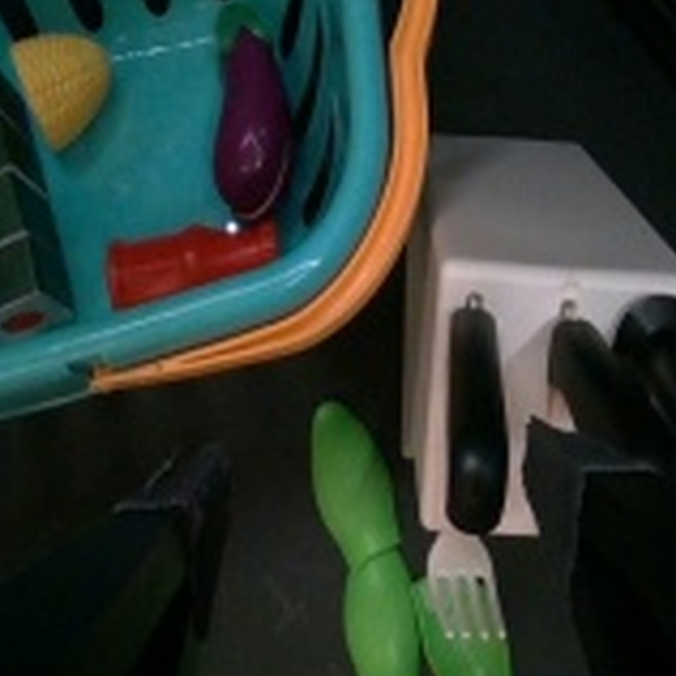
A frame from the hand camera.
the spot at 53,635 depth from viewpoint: 7.9 cm
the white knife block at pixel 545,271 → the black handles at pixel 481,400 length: 4.3 cm
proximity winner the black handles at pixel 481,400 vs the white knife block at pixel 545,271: the black handles
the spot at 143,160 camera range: 33.5 cm
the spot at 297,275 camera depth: 19.2 cm
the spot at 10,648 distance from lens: 7.7 cm
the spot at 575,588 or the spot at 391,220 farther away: the spot at 391,220
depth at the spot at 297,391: 32.1 cm
